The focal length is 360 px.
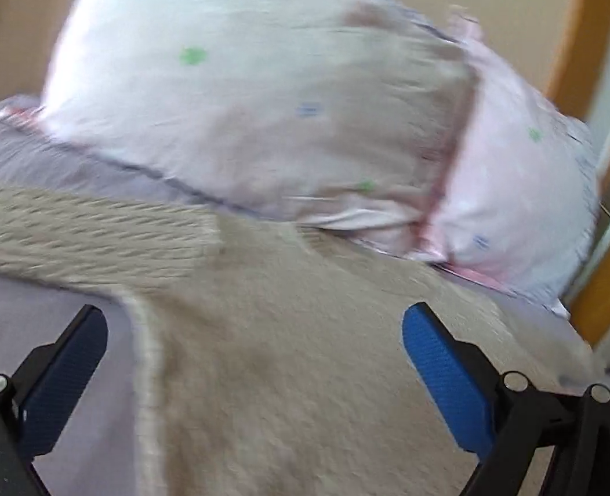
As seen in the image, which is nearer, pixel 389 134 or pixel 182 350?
pixel 182 350

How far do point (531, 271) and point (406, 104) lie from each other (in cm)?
40.4

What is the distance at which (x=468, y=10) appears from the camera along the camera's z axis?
48.7 centimetres

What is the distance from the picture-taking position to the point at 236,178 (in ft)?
1.281

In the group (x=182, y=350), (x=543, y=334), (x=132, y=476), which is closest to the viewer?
(x=132, y=476)

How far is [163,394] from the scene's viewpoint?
0.168m

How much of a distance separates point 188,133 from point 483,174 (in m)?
0.428

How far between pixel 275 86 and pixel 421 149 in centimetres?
22.9

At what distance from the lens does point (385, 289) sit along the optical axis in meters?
0.397

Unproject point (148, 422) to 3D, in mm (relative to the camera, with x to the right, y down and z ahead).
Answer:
(-73, 89, 149)

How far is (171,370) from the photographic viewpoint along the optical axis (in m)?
0.183

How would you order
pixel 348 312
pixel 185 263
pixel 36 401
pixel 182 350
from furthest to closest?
1. pixel 348 312
2. pixel 185 263
3. pixel 182 350
4. pixel 36 401

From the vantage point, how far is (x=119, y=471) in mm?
129

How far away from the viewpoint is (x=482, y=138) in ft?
1.621

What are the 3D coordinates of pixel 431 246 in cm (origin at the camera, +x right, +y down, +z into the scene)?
(19.4, 0.1, 52.1)

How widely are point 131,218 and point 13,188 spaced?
0.115 m

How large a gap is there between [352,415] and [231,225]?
217 millimetres

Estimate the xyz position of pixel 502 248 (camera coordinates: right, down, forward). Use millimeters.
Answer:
(334, 9, 536)

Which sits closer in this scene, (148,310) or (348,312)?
(148,310)

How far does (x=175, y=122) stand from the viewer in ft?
1.129

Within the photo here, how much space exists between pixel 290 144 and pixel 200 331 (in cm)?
24.3

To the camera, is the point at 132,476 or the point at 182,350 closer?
the point at 132,476

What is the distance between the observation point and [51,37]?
1.296 ft
